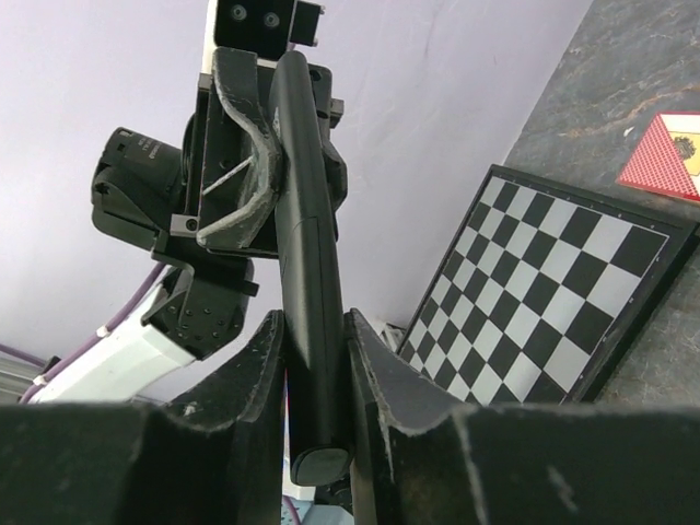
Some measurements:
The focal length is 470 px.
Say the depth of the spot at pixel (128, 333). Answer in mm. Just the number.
357
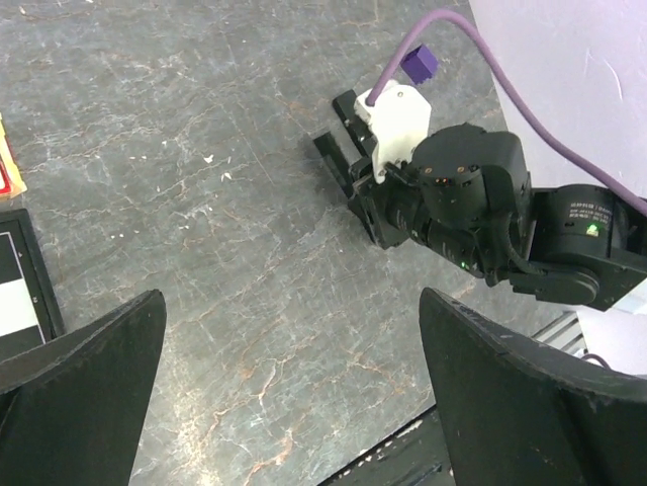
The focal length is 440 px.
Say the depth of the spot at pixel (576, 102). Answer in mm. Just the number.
756
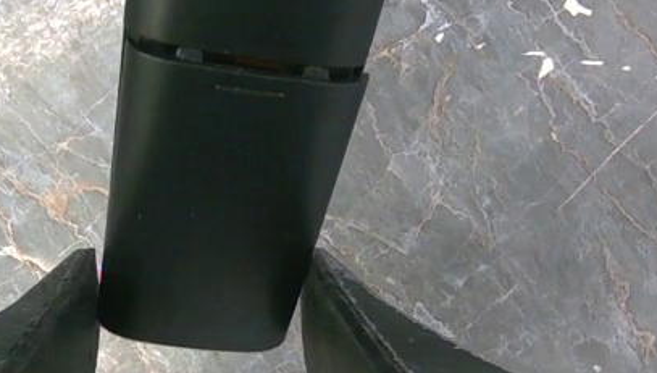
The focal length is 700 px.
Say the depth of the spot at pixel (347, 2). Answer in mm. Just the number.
106
